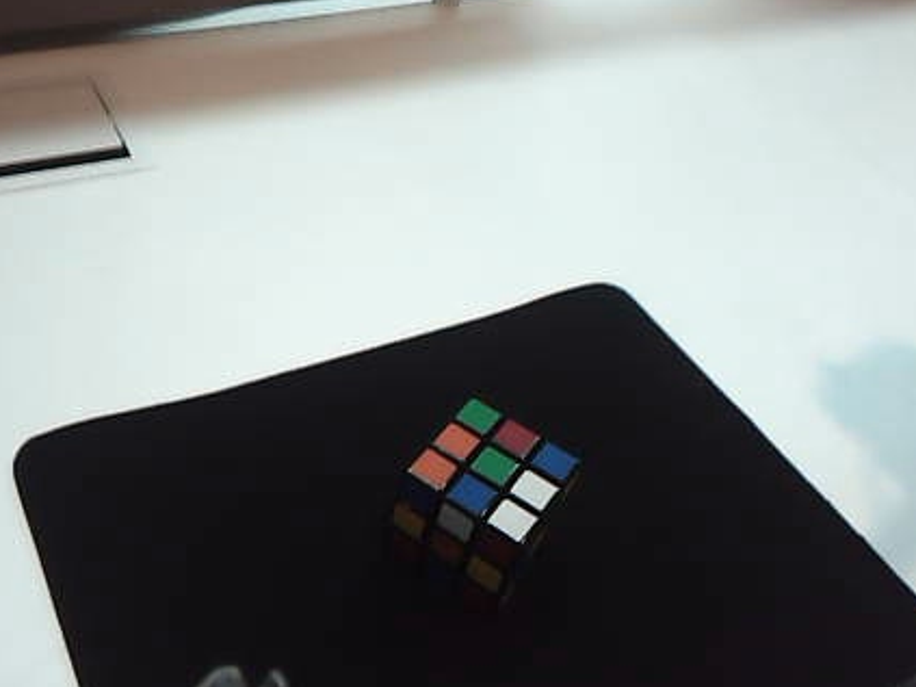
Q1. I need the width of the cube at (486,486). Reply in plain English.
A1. About 61mm, judging by the image.

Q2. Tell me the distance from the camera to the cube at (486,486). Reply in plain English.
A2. Approximately 407mm.

